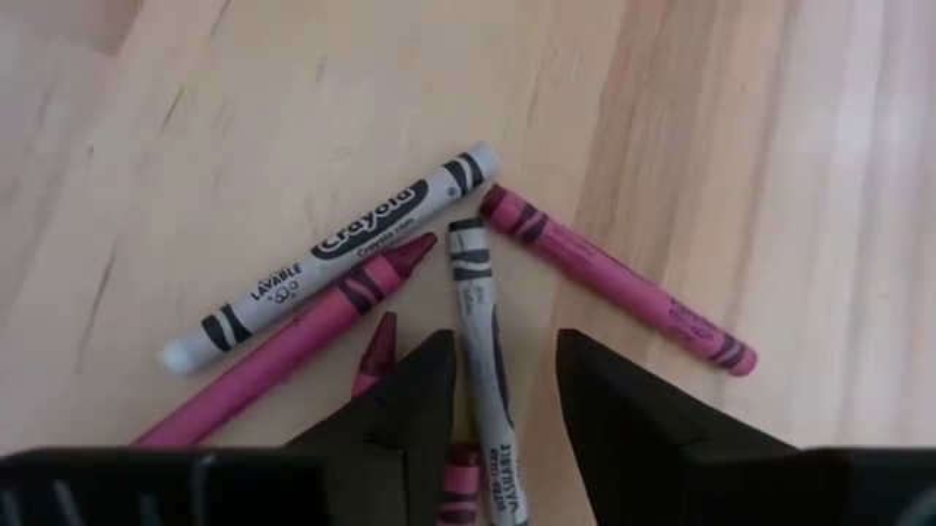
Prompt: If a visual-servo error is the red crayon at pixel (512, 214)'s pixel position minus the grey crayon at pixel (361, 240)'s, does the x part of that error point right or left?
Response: right

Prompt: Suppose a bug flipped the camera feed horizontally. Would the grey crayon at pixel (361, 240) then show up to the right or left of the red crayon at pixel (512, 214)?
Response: right

